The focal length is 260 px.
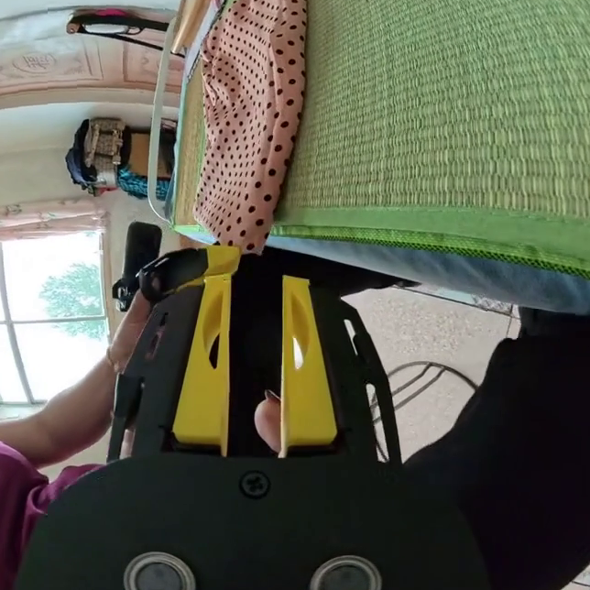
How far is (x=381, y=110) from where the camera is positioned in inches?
6.01

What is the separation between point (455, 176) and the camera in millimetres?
120

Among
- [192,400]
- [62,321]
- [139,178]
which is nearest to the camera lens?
[192,400]

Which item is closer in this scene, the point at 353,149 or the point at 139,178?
the point at 353,149

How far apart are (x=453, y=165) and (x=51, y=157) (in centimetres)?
333.3

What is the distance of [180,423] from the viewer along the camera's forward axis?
5.9cm

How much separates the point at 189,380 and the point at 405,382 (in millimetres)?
878

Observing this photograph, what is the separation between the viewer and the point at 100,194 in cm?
203.3

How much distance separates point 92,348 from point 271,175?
362.8 cm

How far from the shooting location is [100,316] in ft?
8.549

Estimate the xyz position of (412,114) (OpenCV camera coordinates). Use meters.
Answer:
(0.080, -0.114, 0.134)

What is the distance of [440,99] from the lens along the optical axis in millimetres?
116

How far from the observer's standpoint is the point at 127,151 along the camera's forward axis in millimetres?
1698

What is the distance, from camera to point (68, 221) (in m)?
1.957

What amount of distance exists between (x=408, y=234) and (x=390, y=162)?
5.0 centimetres

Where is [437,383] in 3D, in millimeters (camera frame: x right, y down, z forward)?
(440, 266, 703)

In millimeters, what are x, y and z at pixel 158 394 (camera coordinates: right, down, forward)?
(-38, 29, 63)

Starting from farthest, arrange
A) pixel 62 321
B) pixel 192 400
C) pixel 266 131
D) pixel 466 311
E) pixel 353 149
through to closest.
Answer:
pixel 62 321 > pixel 466 311 > pixel 266 131 > pixel 353 149 > pixel 192 400

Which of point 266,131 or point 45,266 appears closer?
point 266,131

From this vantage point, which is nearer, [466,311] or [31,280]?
[466,311]

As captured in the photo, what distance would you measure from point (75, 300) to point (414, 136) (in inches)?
138.40

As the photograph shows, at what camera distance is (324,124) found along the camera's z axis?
0.201 meters

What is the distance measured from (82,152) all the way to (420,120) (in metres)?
2.365
